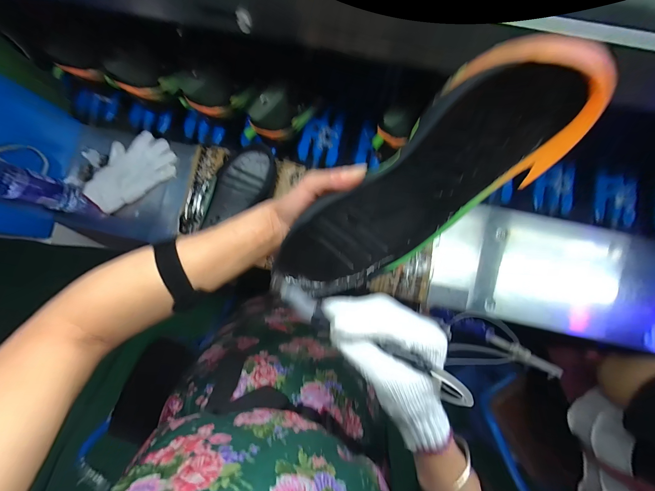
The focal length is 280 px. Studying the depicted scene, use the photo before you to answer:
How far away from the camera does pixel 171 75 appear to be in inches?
24.09

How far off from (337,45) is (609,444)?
3.177 ft

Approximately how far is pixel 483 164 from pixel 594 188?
68.7 centimetres

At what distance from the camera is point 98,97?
68.5cm

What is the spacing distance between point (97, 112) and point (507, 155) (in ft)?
2.910

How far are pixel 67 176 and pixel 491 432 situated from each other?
1227 millimetres

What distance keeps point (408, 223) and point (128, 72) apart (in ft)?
2.196

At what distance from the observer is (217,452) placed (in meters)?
0.204

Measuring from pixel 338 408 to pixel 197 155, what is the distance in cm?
58.7

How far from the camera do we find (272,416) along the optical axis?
0.264 metres

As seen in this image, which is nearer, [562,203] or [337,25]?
[337,25]

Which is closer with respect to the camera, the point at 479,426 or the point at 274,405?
the point at 274,405

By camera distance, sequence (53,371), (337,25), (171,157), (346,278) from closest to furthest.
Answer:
(53,371)
(346,278)
(337,25)
(171,157)

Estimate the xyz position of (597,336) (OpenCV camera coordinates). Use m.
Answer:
(1.063, 0.357, 1.109)

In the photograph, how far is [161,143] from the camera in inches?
25.10

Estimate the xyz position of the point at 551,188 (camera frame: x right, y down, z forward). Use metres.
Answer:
(0.528, -0.134, 0.665)

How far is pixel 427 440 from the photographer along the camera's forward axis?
25.4 centimetres

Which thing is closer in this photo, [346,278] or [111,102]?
[346,278]

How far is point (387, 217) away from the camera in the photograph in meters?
0.274

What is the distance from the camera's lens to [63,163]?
2.151 feet

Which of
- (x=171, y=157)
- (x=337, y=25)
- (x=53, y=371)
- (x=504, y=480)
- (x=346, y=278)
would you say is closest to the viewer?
(x=53, y=371)

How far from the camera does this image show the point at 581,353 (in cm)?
73.2

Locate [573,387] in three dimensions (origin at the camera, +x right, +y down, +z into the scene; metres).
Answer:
(0.589, 0.341, 0.674)
